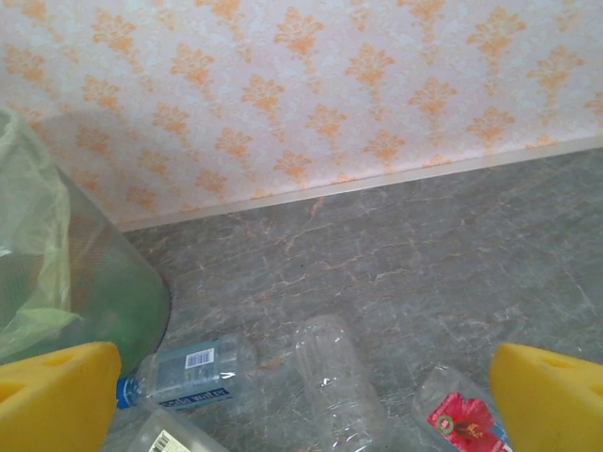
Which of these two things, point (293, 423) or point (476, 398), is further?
point (293, 423)

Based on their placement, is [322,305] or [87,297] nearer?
[87,297]

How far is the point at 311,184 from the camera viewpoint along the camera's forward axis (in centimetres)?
60.2

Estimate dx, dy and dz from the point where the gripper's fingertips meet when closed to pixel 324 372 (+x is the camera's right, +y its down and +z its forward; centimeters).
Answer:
(1.7, 10.1, 24.2)

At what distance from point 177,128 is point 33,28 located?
195mm

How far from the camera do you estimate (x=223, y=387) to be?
1.207 feet

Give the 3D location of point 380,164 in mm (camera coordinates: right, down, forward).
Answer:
(114, -90, 563)

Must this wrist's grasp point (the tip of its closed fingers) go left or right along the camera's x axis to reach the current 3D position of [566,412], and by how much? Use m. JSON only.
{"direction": "right", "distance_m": 0.049}

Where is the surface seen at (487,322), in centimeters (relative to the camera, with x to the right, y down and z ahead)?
(18.5, 10.1, 37.2)

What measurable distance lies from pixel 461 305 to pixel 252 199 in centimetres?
37.2

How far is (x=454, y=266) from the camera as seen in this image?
1.383 feet

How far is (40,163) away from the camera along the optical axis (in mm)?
326

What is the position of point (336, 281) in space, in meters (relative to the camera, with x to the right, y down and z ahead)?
(0.039, 0.072, 0.459)

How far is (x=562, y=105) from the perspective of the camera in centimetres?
47.3

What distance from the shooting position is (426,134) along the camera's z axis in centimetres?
51.9

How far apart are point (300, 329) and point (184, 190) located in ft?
1.214

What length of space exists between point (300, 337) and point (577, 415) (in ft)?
1.016

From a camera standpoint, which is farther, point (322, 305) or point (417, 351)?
point (322, 305)

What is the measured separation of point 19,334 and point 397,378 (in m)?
0.350

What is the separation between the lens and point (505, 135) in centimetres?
51.1

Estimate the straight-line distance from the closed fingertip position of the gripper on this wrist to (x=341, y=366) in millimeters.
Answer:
261

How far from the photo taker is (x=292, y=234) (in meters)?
0.531

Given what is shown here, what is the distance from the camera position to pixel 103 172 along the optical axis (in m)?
0.614

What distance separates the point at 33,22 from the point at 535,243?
2.089 feet

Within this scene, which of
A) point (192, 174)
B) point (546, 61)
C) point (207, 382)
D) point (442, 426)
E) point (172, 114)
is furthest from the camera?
point (192, 174)

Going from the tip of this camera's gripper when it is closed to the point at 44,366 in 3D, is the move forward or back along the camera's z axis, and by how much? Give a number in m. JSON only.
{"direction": "back", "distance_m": 0.017}

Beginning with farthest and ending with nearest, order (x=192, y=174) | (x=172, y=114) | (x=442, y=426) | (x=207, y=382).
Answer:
(x=192, y=174) → (x=172, y=114) → (x=207, y=382) → (x=442, y=426)
